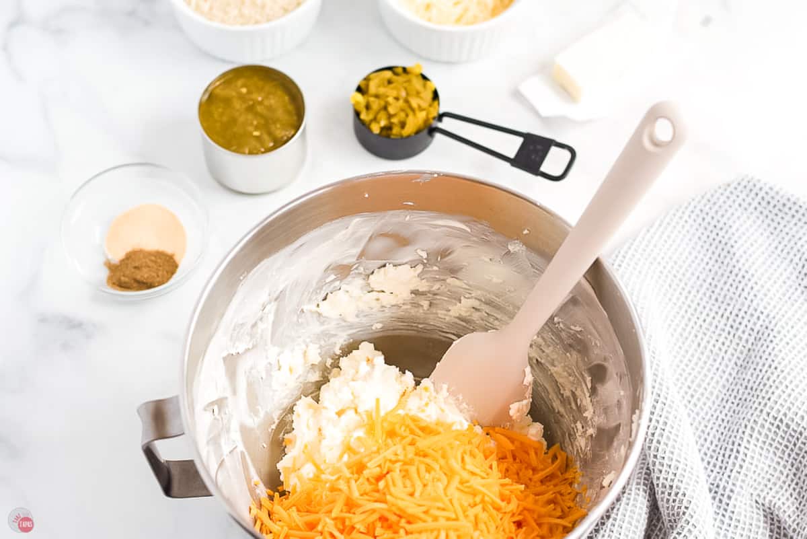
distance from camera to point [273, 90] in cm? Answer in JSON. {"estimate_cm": 81.0}
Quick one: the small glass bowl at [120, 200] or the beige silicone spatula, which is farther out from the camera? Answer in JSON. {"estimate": "small glass bowl"}
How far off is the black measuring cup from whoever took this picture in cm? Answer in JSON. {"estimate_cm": 82.0}
